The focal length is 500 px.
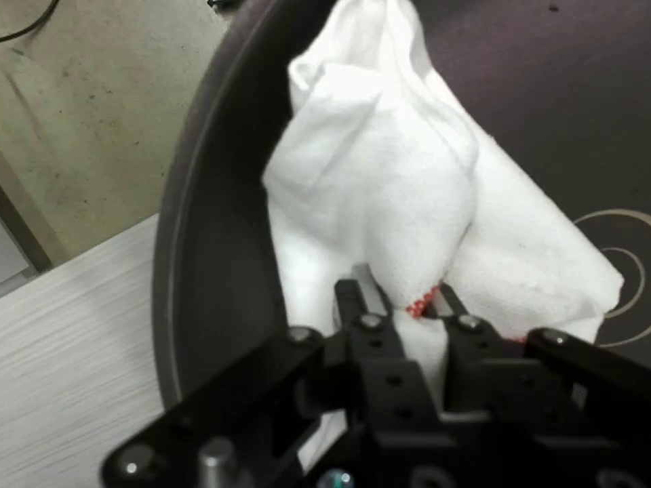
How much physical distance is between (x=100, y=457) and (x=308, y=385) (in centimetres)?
15.4

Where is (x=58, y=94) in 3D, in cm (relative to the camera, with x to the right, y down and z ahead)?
(-59.0, -33.1, 107.0)

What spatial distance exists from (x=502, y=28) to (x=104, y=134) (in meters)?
1.09

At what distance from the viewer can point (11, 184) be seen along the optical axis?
113.0 cm

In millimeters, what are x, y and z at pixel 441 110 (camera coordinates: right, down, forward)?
(33, -38, 144)

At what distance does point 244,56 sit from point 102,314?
5.04 inches

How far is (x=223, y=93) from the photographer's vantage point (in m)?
0.13

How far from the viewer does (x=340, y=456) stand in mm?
89

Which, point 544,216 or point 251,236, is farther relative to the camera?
point 251,236

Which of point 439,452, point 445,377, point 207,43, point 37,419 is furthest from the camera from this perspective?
point 207,43

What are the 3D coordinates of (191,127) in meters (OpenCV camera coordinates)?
(-0.037, -0.032, 0.135)

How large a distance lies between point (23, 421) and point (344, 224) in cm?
17.6

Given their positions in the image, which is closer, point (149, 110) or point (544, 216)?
point (544, 216)

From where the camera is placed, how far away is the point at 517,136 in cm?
18.9

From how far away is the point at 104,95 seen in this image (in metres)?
1.07

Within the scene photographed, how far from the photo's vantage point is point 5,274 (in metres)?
1.05

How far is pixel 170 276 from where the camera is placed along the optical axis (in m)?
0.15

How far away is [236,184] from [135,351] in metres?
0.09

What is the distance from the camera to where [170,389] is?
15.7cm

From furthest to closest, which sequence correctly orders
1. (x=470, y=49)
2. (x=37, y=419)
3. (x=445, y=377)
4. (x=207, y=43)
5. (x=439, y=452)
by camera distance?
(x=207, y=43) > (x=37, y=419) > (x=470, y=49) > (x=445, y=377) > (x=439, y=452)

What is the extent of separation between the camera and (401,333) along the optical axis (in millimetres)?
128

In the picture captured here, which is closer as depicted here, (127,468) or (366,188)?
(127,468)

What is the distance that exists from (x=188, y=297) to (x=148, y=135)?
1037mm
